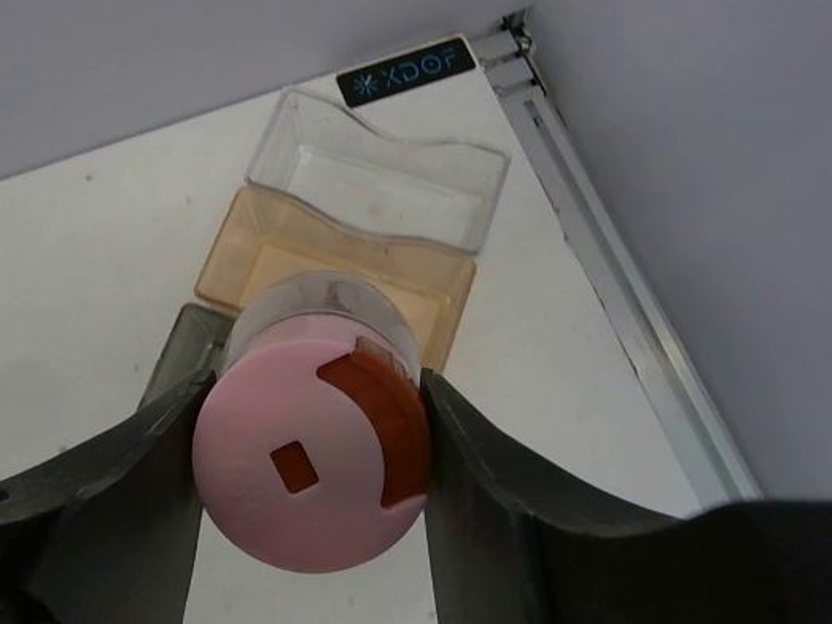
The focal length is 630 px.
the pink cap - width: 4.6 centimeters.
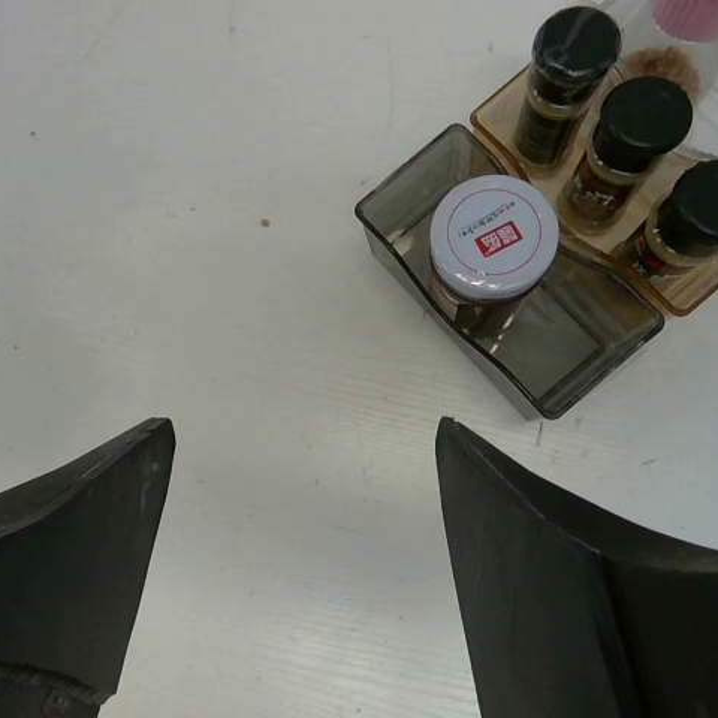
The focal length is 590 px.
the white-capped jar - width: 5.9 centimeters.
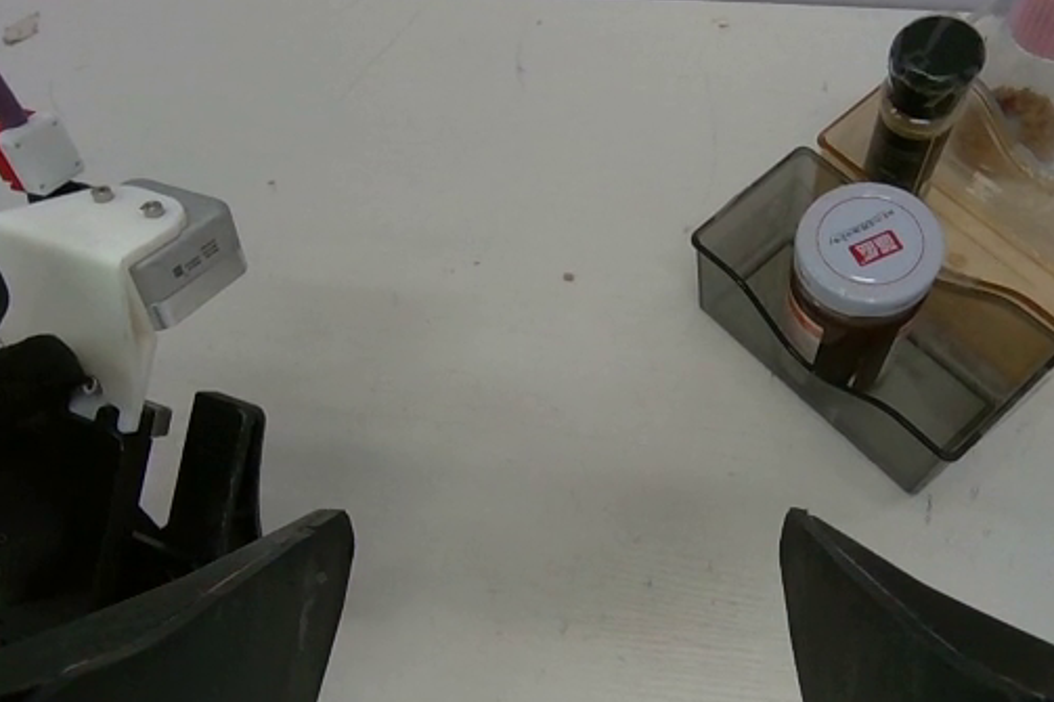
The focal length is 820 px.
the white cap at (870, 250) - width: 6.1 centimeters.
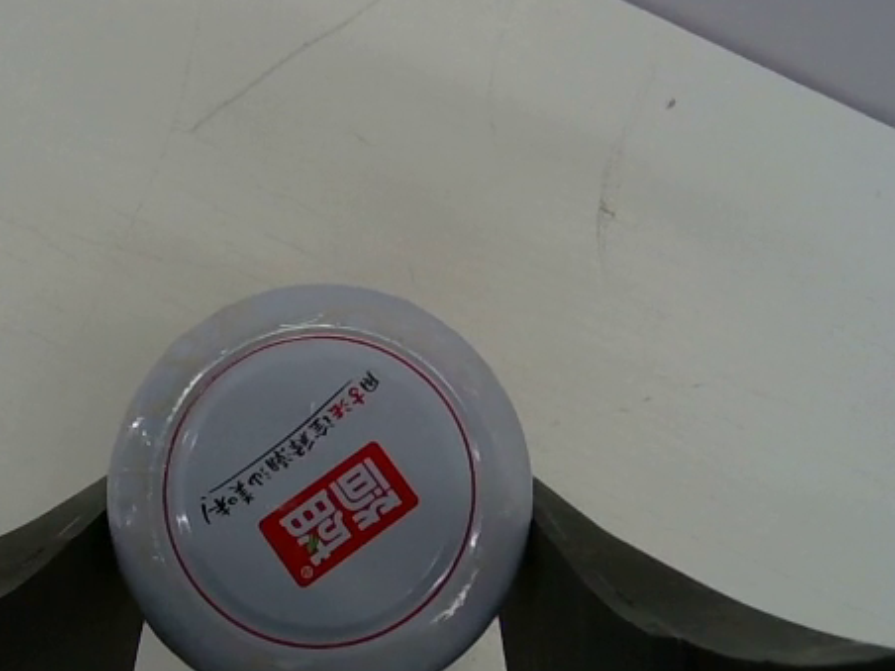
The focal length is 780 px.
the red label - width: 1.1 centimeters.
